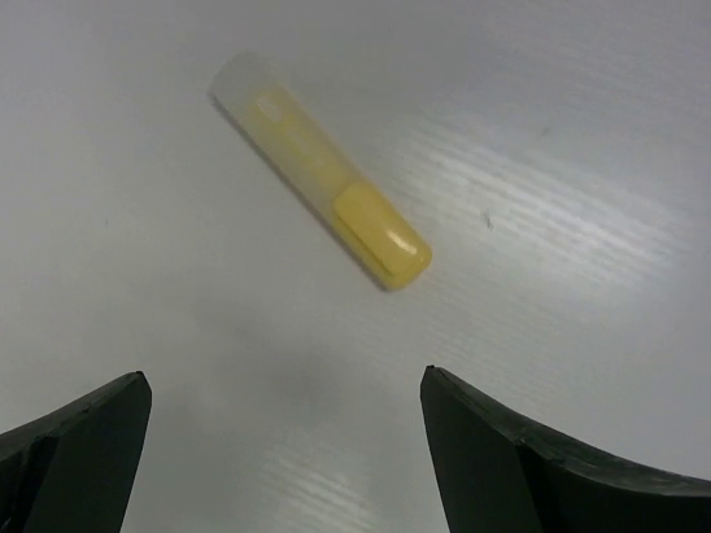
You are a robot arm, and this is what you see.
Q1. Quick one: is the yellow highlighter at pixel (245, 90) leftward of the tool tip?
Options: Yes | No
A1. Yes

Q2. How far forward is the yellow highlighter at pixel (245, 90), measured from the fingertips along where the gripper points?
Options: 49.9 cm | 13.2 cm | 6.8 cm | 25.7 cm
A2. 13.2 cm

